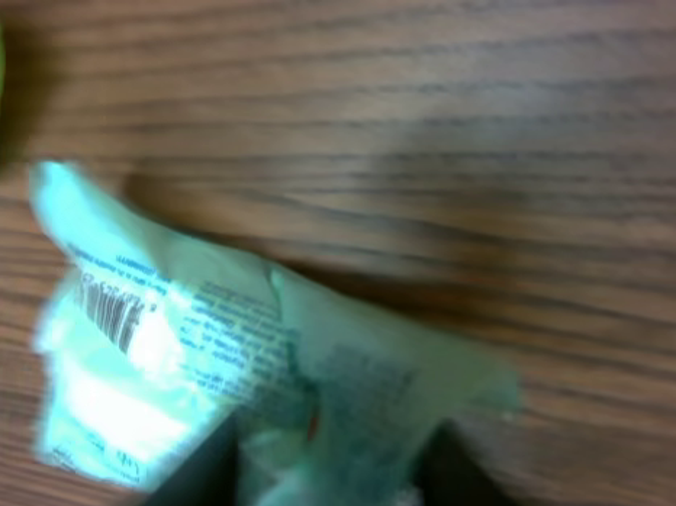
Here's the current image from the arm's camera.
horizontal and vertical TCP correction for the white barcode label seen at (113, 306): 4.6 cm left, then 1.9 cm up
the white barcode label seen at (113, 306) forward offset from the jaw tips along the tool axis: 1.7 cm
